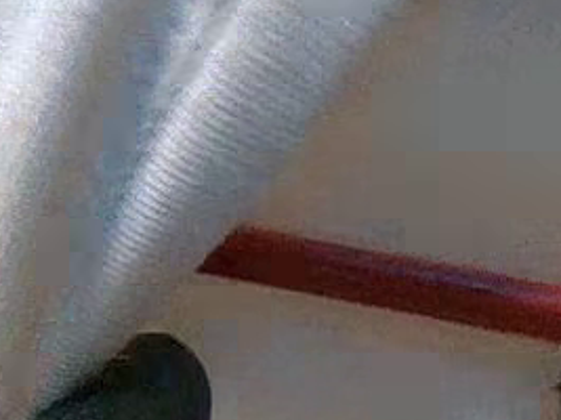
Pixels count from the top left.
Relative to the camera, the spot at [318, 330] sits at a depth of 0.11 meters.
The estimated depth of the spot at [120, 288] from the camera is 0.08 meters.
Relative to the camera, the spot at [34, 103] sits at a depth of 0.08 meters.
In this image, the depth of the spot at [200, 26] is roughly 0.08 meters.
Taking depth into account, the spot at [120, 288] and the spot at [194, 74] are 0.02 meters apart.
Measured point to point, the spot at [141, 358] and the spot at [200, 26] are 0.03 meters apart.
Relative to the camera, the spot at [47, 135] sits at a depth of 0.08 meters.
